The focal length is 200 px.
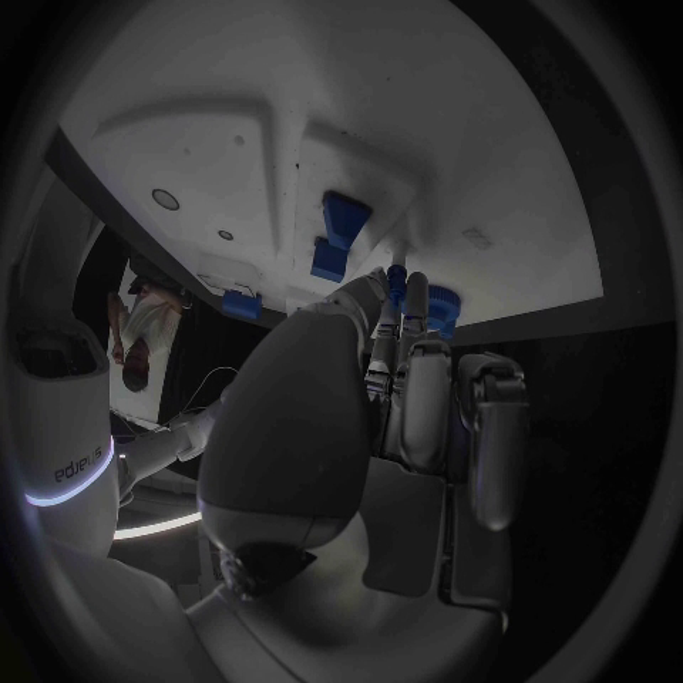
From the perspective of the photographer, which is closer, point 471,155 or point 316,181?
point 471,155

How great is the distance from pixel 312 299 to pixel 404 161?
192 millimetres

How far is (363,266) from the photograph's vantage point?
0.513ft

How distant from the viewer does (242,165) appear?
0.068m

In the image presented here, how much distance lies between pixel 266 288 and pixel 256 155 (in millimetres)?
210

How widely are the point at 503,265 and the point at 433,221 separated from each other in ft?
0.205

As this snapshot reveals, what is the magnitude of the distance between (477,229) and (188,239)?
22.9cm

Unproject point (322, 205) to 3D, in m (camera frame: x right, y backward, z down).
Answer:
(-0.012, -0.089, -0.056)

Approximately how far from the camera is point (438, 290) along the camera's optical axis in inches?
6.07

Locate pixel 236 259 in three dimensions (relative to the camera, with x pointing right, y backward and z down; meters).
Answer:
(-0.118, -0.184, -0.072)

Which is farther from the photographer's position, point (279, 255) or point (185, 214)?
point (279, 255)

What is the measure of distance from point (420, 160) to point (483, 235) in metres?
0.055

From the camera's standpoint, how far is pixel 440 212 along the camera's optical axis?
0.086 m

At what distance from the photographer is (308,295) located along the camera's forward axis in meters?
0.242

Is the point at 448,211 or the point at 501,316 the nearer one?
the point at 448,211

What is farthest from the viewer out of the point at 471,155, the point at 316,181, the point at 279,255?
the point at 279,255

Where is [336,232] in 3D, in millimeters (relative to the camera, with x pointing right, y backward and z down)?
(-4, -81, -39)

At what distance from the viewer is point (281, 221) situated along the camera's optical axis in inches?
4.68

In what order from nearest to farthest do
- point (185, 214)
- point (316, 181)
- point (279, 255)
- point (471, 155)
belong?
1. point (471, 155)
2. point (316, 181)
3. point (185, 214)
4. point (279, 255)

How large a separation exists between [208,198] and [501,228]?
0.558 ft

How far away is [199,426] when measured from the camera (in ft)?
1.454

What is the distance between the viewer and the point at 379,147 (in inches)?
2.51

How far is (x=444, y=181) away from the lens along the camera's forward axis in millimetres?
69
